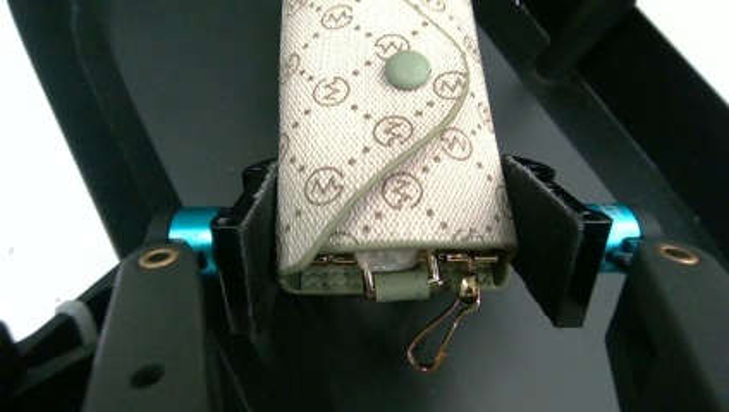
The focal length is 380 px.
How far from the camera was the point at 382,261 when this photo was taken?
0.080m

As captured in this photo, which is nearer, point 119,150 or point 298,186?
point 298,186

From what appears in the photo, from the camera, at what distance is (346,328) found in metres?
0.104

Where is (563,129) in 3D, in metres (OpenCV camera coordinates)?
(0.068, -0.026, 0.128)

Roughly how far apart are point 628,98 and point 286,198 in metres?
0.118

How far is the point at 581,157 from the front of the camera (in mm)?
125

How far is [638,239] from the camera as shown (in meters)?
0.071

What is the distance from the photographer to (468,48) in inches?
3.61

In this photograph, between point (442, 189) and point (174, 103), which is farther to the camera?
point (174, 103)

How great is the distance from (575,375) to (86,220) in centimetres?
14.7

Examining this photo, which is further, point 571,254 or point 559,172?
point 559,172

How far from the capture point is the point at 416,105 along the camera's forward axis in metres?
0.084

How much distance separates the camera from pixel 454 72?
0.287 ft

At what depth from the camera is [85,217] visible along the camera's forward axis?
107 millimetres

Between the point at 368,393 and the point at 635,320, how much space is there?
6.6cm

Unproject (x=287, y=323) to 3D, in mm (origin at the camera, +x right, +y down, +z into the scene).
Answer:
(-21, 33, 104)

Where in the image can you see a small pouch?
(391, 146)
